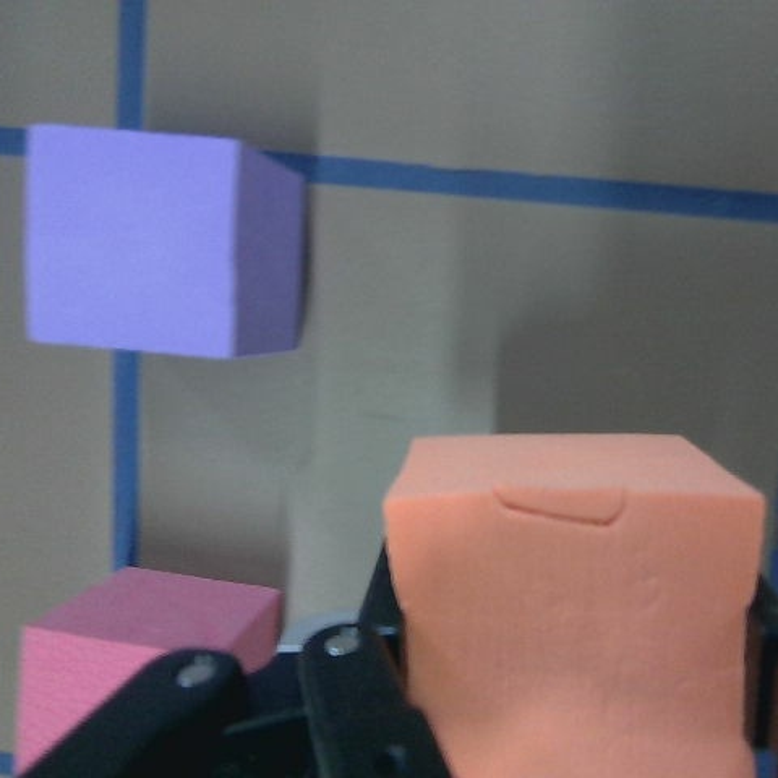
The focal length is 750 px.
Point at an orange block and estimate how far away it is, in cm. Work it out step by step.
Location: (574, 571)
Edge pixels: (402, 606), (746, 606)
Apparent span = 746 - 402 = 344 px
True span ≈ 5.6 cm
Depth = focal length × true span / apparent span = 750 × 5.6 / 344 = 12.2 cm
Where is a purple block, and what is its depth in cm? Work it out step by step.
Location: (162, 239)
Edge pixels: (26, 233), (302, 253)
Apparent span = √((302 - 26)² + (253 - 233)²) = 277 px
True span ≈ 8.1 cm
Depth = focal length × true span / apparent span = 750 × 8.1 / 277 = 21.9 cm
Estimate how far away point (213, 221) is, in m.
0.21
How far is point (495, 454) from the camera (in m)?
0.14
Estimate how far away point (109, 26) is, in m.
0.27
